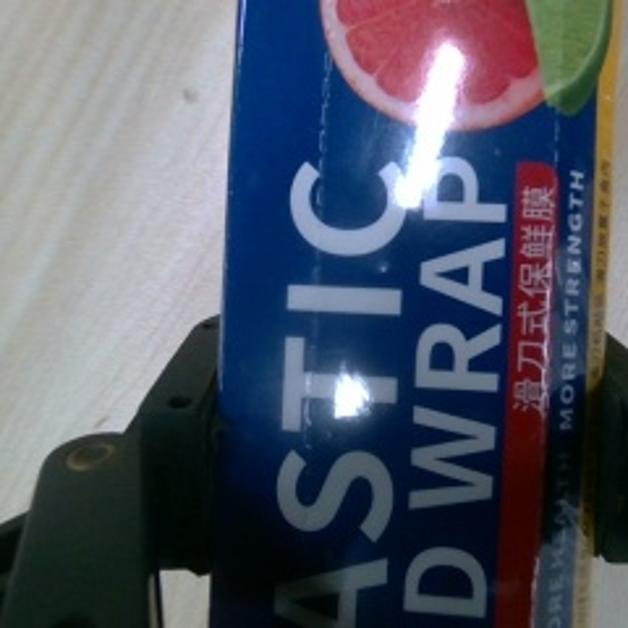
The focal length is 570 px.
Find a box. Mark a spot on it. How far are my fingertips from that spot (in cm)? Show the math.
Where the fingertips would meet: pixel (386, 346), depth ≈ 11.2 cm
Box: pixel (422, 176), depth ≈ 7.5 cm
Ahead = object depth - fingertip depth = 7.5 - 11.2 = -3.7 cm
Right of the fingertips ≈ 0.1 cm
Down from the fingertips ≈ -2.5 cm
Distance = √(ahead² + right² + down²) = √((-3.7)² + 0.1² + (-2.5)²) = 4.5 cm
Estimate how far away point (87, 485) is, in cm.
6.4
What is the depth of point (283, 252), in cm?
7.6
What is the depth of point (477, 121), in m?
0.075
